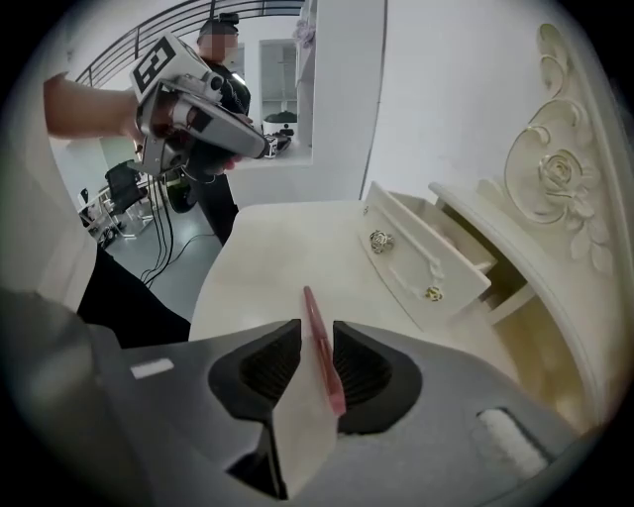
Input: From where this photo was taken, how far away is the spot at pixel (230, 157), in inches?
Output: About 5.9 in.
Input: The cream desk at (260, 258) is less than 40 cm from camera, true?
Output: Yep.
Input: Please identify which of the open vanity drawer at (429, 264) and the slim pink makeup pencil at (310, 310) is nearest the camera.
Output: The open vanity drawer.
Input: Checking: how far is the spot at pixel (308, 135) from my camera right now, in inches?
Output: About 39.5 in.
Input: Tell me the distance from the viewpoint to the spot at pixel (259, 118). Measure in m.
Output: About 1.325 m.
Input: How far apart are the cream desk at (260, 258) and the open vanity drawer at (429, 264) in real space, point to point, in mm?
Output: About 179 mm.
